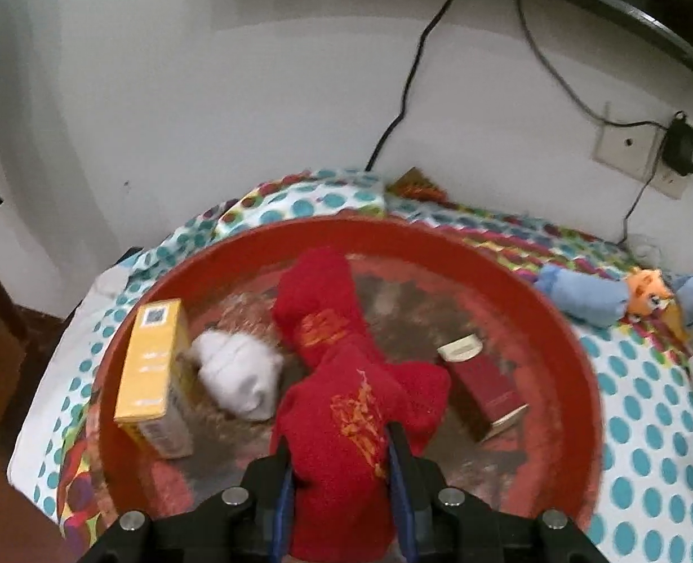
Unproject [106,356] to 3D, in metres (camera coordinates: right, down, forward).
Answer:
(-0.157, 0.042, 0.182)

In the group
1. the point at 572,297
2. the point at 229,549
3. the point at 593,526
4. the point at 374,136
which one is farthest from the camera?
the point at 374,136

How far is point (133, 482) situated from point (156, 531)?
0.128 meters

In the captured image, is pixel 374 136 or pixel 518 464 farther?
pixel 374 136

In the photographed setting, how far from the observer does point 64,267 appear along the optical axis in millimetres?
754

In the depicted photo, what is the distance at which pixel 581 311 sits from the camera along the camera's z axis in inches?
10.23

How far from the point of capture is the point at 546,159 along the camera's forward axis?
14.83 inches

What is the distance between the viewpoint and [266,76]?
1.299ft

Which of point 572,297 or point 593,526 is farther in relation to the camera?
point 572,297

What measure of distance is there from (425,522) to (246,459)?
0.474 ft

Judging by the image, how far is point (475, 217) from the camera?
415 mm

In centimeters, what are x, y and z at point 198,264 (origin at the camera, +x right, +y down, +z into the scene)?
(-12.1, -1.7, 26.5)

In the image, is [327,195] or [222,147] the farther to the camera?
[222,147]

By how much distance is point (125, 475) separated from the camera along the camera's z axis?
0.141 metres

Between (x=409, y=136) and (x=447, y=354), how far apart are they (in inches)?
12.25

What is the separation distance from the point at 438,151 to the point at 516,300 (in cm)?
24.1

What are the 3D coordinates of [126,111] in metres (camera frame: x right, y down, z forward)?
(-0.363, -0.306, 0.450)

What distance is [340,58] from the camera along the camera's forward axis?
36.6cm

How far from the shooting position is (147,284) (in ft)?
1.738

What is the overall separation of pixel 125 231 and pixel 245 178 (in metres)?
0.334

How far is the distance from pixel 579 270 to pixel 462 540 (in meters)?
0.390

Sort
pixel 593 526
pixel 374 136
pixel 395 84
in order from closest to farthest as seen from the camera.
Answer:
pixel 593 526
pixel 395 84
pixel 374 136

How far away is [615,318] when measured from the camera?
9.59 inches
